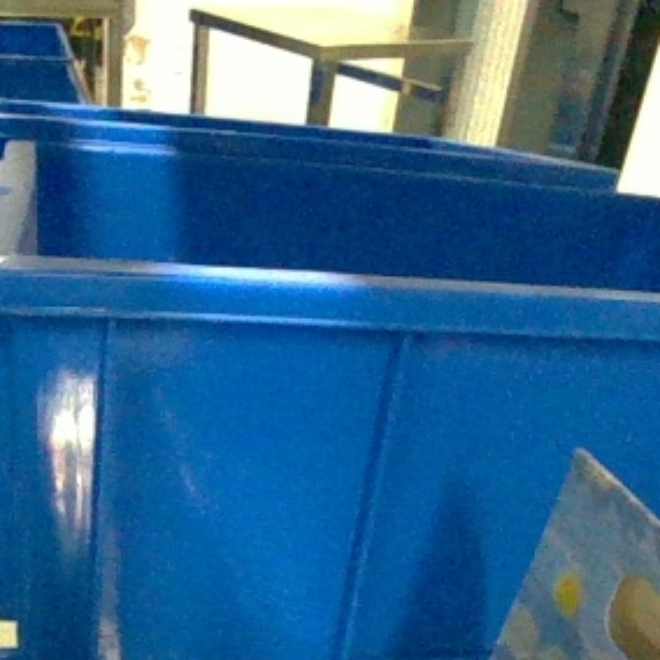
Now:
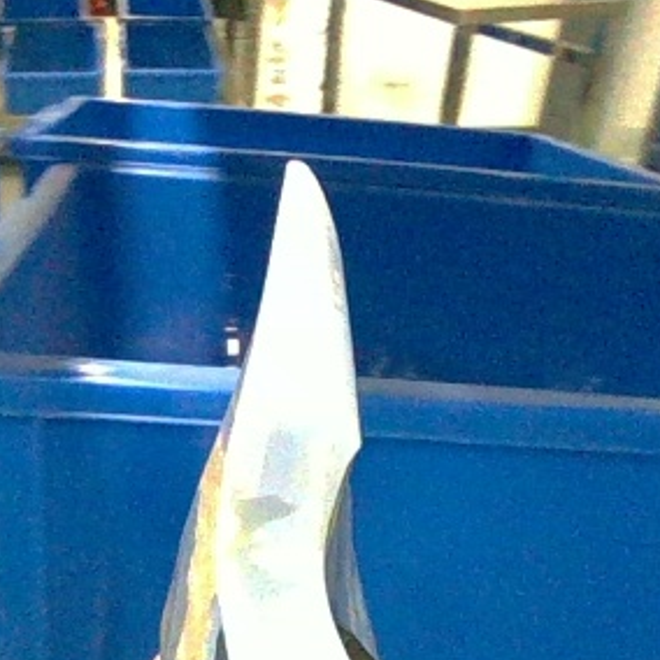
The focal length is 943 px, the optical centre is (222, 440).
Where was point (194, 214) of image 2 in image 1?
[152, 189]
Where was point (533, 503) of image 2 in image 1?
[578, 396]
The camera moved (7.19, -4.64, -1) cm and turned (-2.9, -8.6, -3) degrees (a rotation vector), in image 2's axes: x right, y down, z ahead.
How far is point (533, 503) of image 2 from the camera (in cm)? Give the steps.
Same point in image 1: (578, 396)
Lens distortion: small
Without the rotation = (578, 396) rotated by (2.9, 8.6, 3) degrees = (756, 367)
Shift in x = 756 - 533 = 223 px
Pixels from centre = 756 - 222 = 534 px
Depth = (focal length · move right - pixels from centre · move ahead) / shift = (943 · 7.19 - 534 · (-1)) / 223 = (6780.17 - (-534)) / 223 = 7314.17 / 223 = 32.8 cm
